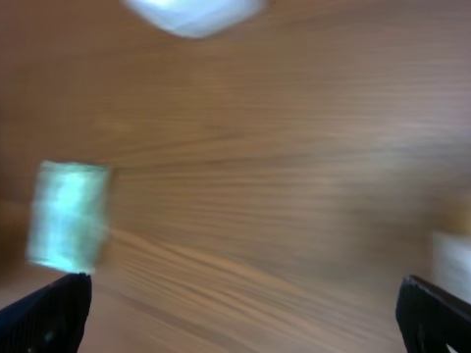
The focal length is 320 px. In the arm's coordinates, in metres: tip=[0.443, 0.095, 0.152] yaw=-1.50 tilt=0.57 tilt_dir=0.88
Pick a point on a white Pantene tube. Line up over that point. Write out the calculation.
White Pantene tube: at (192, 19)
Going straight down, the gripper lands at: (332, 213)
Offset right in the image ≈ -0.128 m
Offset up in the image ≈ 0.170 m
Image right, in the arm's axes = (cos(yaw), sin(yaw)) = (cos(-1.50), sin(-1.50)) = (0.071, -0.997)
Image up, in the arm's axes = (-sin(yaw), cos(yaw)) = (0.997, 0.071)
Move = offset right × image right + offset up × image up = -0.128 × (0.071, -0.997) + 0.170 × (0.997, 0.071) = (0.160, 0.140) m
New position = tip + move = (0.443, 0.095) + (0.160, 0.140) = (0.603, 0.235) m
Distance to move = √(0.160² + 0.140²) = 0.213 m
Already lined up (within 0.02 m)? 0.213 ≥ 0.02, so no
